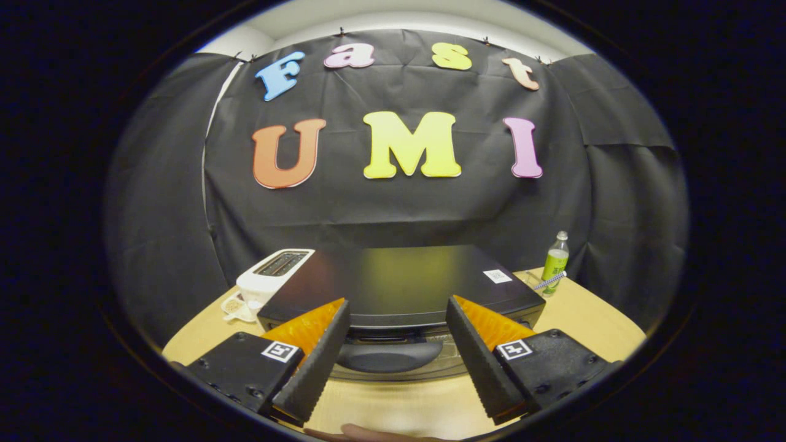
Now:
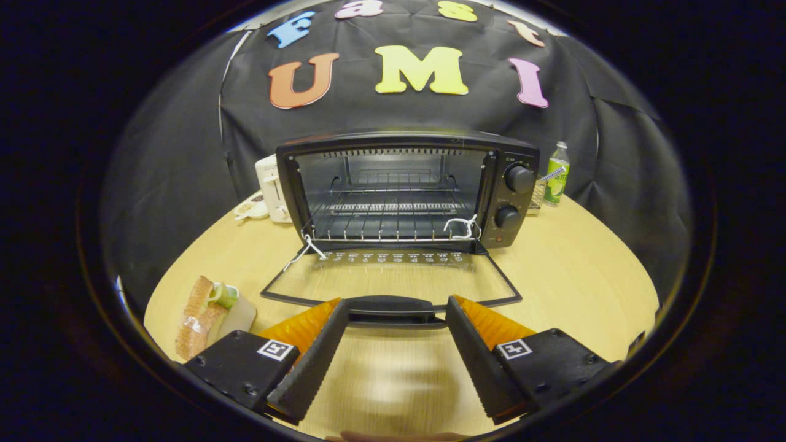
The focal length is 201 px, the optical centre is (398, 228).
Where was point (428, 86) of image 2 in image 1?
[420, 168]
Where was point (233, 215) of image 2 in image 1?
[220, 310]
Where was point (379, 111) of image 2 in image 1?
[368, 201]
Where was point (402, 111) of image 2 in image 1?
[392, 201]
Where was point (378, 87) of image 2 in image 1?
[366, 171]
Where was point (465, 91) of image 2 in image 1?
[458, 172]
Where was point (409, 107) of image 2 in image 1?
[399, 196]
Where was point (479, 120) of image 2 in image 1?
[472, 206]
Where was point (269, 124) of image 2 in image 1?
[253, 204]
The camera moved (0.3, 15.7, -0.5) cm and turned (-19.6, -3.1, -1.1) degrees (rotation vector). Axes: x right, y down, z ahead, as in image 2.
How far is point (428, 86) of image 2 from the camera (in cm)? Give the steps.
Same point in image 1: (420, 168)
Lens distortion: too large to triangulate
Estimated depth ≈ 56.3 cm
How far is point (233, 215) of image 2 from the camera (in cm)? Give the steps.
Same point in image 1: (220, 310)
Lens distortion: too large to triangulate
Estimated depth ≈ 44.8 cm
